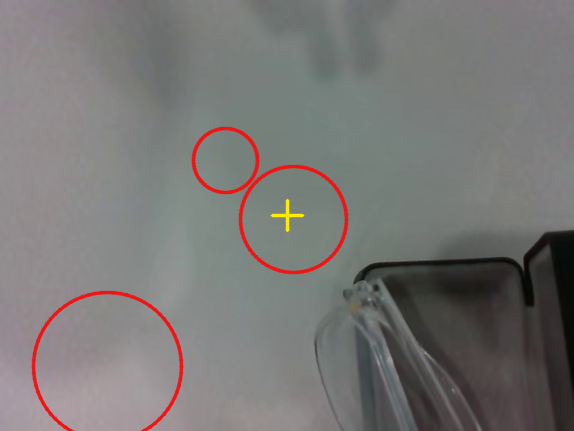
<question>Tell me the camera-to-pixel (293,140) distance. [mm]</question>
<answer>~254 mm.</answer>
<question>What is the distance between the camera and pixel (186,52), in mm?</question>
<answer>~259 mm.</answer>
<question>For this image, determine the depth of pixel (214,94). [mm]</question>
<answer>~256 mm.</answer>
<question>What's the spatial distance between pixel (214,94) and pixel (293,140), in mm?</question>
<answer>~43 mm.</answer>
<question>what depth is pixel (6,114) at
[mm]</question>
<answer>~247 mm.</answer>
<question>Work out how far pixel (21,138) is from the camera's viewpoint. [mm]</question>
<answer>~246 mm.</answer>
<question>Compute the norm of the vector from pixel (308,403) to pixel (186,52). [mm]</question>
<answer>~169 mm.</answer>
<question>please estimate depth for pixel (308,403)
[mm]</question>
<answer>~231 mm.</answer>
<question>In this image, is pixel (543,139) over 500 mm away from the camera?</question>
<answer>No.</answer>
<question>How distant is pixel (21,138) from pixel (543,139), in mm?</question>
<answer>~242 mm.</answer>
